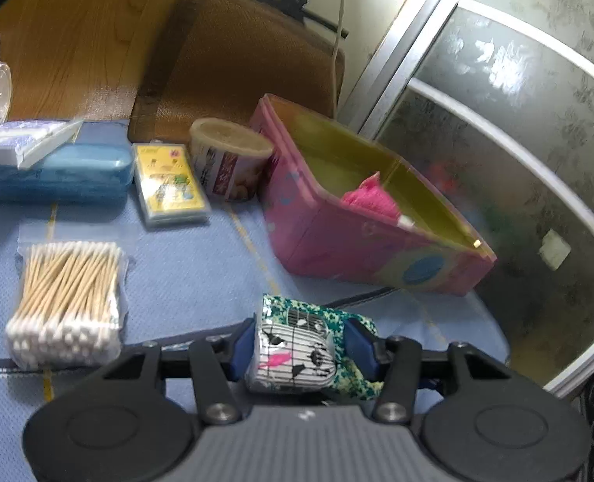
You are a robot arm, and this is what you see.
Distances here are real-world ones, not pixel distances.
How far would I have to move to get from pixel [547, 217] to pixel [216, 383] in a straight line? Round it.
~0.58 metres
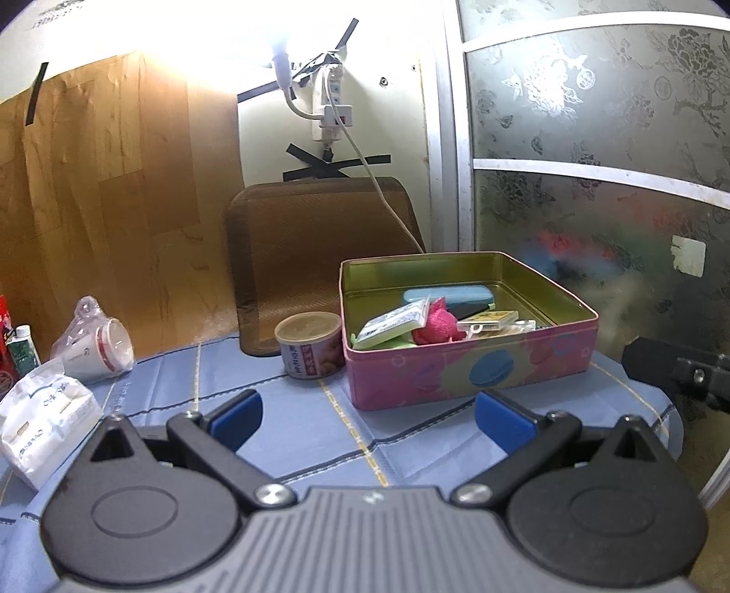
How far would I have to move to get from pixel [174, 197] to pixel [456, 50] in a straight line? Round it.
~0.65 metres
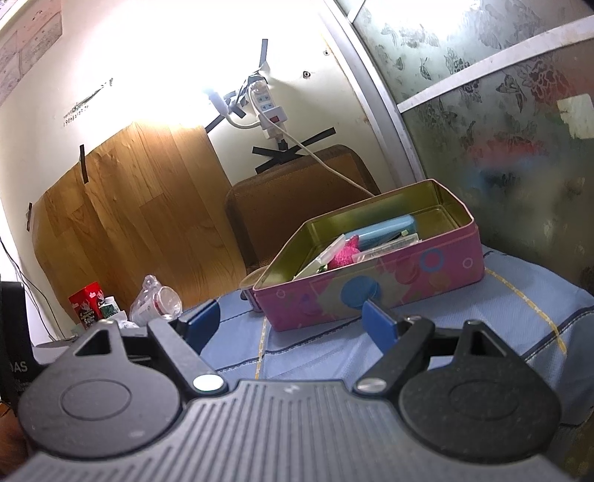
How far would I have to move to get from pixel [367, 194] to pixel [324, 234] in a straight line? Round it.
~0.15 metres
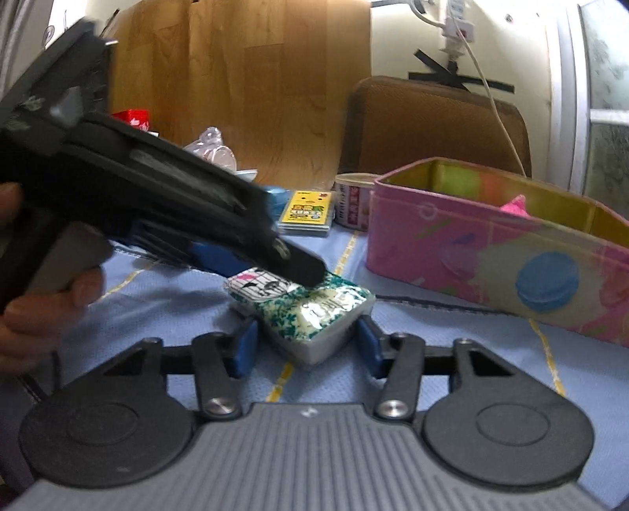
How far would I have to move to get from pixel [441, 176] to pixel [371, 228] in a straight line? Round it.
~0.29 metres
